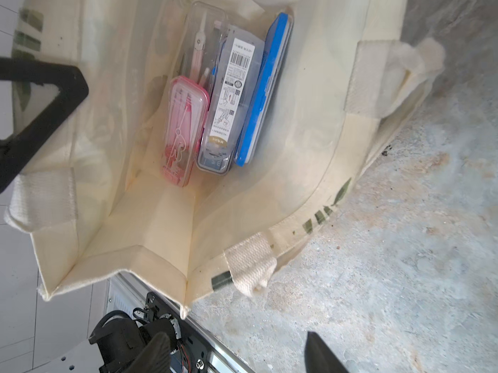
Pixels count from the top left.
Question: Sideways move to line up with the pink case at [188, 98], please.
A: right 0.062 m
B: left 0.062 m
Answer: B

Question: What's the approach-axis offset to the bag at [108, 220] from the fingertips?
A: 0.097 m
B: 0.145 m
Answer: B

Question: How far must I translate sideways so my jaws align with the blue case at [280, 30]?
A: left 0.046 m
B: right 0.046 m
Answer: B

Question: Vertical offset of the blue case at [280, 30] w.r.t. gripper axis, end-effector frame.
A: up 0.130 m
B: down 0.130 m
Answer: A

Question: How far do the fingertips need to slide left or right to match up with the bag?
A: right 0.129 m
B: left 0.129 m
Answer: B

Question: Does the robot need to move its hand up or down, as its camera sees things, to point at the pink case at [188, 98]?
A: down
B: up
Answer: B

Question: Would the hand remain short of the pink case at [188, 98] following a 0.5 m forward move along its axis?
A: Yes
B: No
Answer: B

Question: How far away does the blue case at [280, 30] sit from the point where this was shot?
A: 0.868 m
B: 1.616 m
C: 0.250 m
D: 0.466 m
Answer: C

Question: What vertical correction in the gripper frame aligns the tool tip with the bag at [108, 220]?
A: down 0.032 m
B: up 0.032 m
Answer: A

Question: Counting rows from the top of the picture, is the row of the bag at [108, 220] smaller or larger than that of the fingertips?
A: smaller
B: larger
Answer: A

